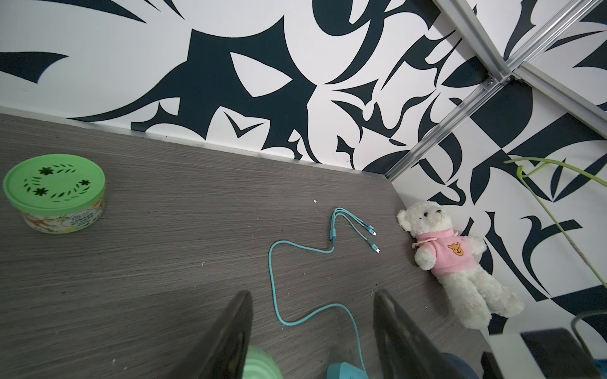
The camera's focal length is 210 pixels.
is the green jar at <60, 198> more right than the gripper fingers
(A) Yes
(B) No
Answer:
(B)
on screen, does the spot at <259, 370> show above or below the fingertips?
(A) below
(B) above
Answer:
(A)
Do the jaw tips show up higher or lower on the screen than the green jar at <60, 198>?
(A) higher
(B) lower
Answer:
(B)
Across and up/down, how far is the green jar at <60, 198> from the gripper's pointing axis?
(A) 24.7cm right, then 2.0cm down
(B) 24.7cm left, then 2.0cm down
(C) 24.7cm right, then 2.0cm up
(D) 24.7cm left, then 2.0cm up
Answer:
(B)
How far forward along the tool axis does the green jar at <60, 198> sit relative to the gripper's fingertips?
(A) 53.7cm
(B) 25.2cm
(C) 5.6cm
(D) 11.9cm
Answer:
(D)
